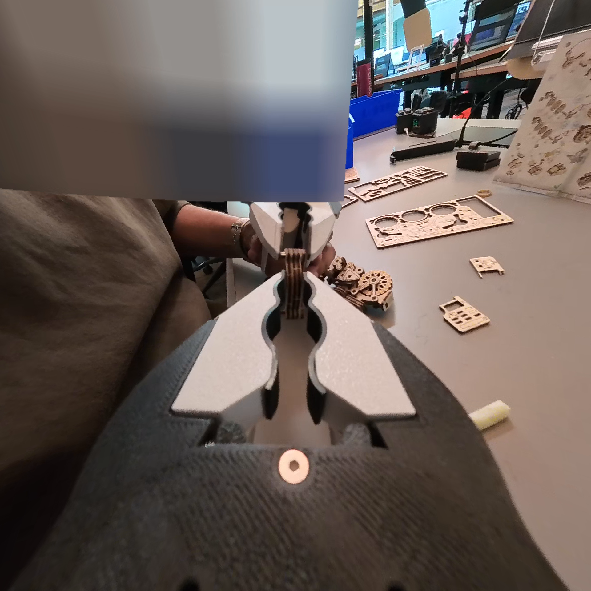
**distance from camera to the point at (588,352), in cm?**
17.6 centimeters

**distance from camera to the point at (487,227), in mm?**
314 millimeters

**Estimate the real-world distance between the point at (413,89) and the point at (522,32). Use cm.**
269.8 centimeters

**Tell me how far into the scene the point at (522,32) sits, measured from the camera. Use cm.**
36.7 centimeters

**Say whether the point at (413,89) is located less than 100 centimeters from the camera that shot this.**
no

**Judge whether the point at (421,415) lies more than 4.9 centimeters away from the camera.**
yes

